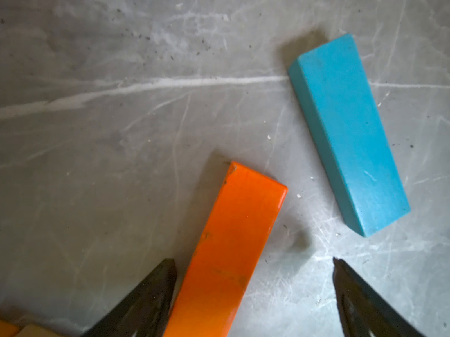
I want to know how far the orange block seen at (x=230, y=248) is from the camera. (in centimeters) Roughly 8.6 cm.
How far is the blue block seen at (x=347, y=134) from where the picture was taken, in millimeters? I'd estimate 91 mm.
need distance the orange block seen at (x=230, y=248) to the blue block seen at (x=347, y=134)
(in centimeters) 7.5 cm
